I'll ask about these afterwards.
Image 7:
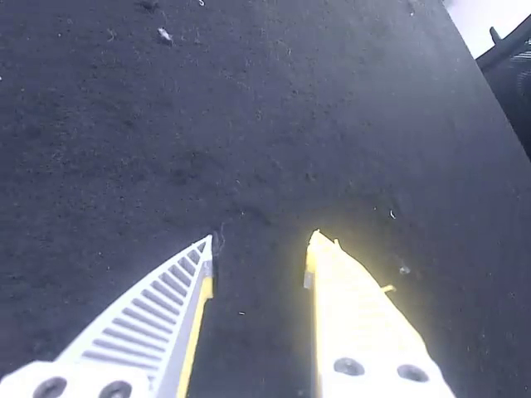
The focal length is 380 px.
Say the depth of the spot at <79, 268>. 158 mm.
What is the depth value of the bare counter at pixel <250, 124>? 233 mm.
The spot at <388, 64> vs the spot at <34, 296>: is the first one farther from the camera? Yes.
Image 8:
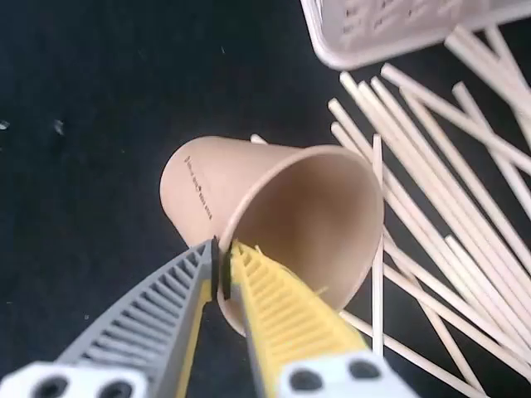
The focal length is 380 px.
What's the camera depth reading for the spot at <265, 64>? 228 mm.
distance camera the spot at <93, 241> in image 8 238 mm.
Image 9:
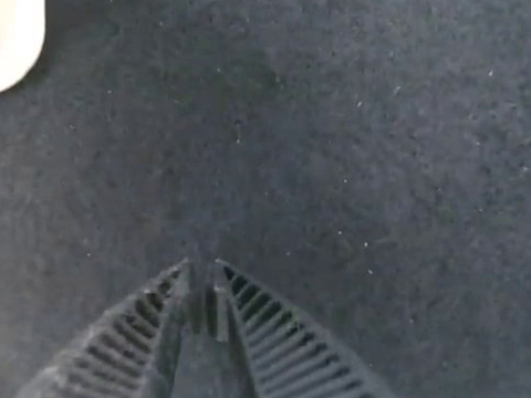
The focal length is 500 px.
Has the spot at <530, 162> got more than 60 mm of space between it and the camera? Yes.
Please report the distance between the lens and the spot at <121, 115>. 139 mm.
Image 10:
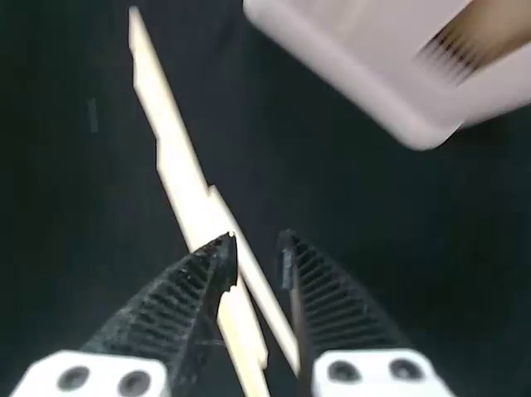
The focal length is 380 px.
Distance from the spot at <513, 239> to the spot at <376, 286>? 85 mm.
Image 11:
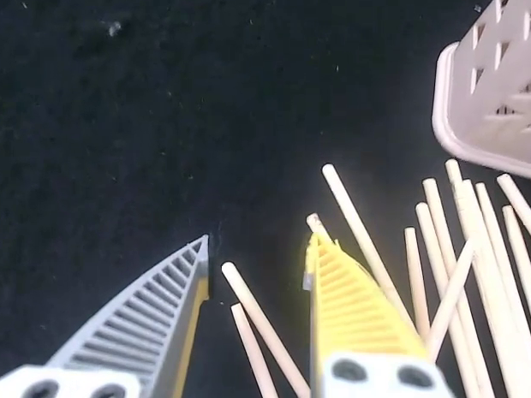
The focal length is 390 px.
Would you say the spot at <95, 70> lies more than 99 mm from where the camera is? Yes.
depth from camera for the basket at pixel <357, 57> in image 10 199 mm.
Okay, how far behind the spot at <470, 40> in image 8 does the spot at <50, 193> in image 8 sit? 33 mm.
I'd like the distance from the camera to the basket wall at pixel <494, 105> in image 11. 163 mm.
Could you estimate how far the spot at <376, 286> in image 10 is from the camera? 206 mm.
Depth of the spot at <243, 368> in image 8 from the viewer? 224 mm.
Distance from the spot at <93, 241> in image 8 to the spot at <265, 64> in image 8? 153 mm.
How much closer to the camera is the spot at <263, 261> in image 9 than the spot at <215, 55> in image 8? 96 mm.
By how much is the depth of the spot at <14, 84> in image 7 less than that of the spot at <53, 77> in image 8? 70 mm.
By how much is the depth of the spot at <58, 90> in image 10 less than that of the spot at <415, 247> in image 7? 56 mm.
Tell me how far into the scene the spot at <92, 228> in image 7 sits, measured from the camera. 167 mm.
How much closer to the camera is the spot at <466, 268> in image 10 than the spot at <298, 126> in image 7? 39 mm.
